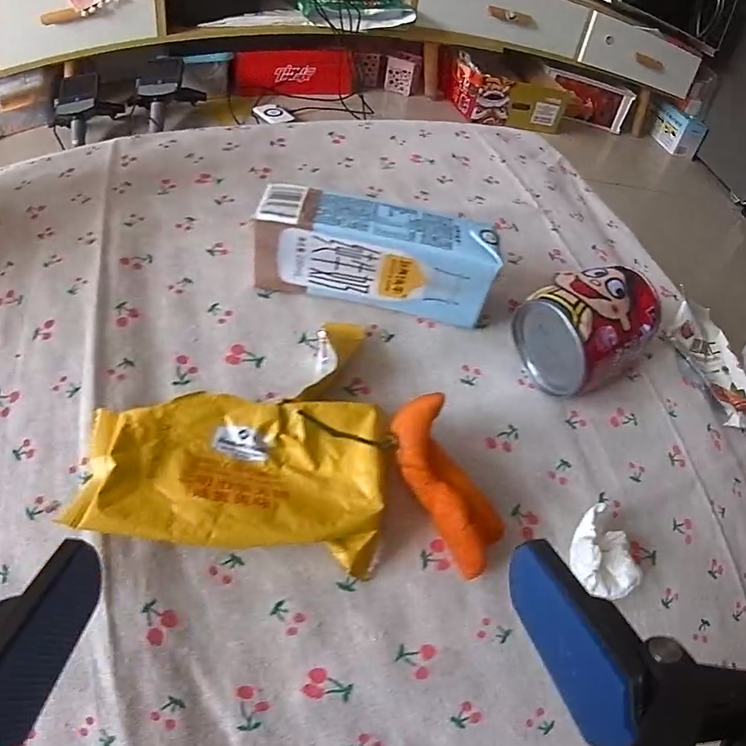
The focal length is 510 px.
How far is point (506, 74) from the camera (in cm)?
100.7
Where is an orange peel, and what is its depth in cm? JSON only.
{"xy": [440, 485], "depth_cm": 18.8}
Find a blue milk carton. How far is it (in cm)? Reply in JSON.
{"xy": [374, 255], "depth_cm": 22.7}
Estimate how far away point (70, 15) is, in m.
0.705
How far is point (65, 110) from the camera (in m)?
0.816
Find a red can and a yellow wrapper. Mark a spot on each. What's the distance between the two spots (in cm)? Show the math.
Red can: pixel (587, 337), depth ≈ 20.1 cm
Yellow wrapper: pixel (235, 481), depth ≈ 19.1 cm
Difference in the image plane ≈ 16.6 cm
Depth difference = 20.1 - 19.1 = 1.0 cm
Straight-line distance = √(difference in the image plane² + depth difference²) = √(16.6² + 1.0²) = 16.6 cm
